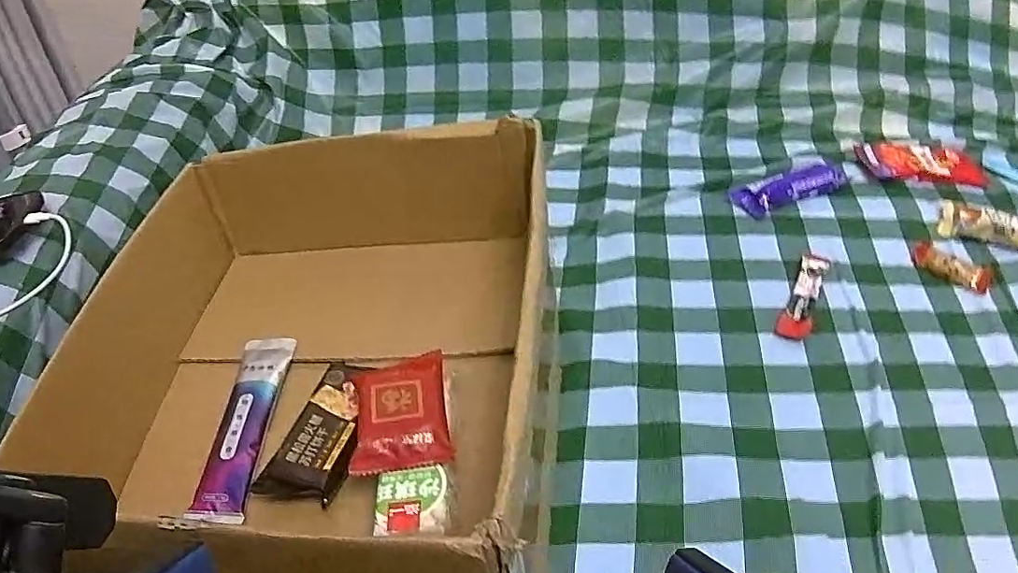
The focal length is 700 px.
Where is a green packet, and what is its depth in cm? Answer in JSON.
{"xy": [411, 497], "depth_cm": 36.1}
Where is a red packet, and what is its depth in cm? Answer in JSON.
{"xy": [401, 414], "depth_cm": 38.3}
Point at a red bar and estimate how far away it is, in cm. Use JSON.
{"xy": [920, 161], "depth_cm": 54.9}
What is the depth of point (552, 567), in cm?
37.8
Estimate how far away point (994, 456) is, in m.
0.344
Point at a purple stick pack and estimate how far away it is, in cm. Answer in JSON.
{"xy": [241, 429], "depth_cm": 44.4}
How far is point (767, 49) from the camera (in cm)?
62.7
